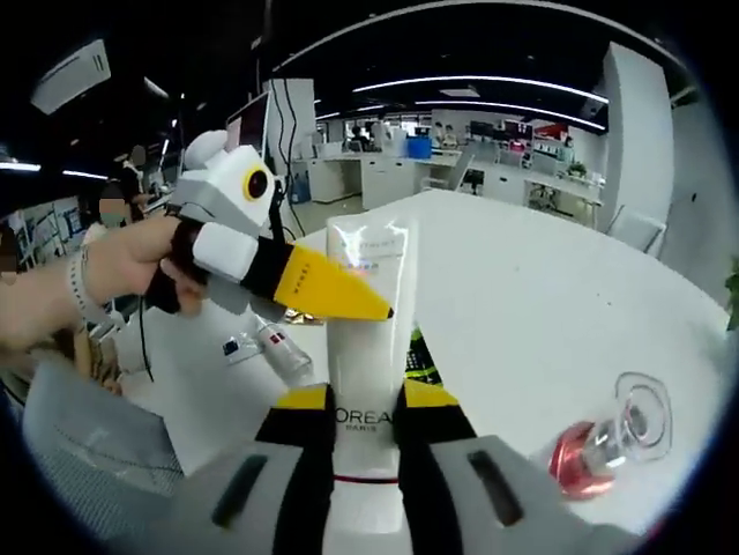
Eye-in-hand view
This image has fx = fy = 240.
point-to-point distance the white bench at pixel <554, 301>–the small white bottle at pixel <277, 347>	43 cm
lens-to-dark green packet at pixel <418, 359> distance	26 cm
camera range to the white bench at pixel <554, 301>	32 cm
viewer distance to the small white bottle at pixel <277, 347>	26 cm
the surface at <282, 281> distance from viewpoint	10 cm
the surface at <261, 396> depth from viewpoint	23 cm
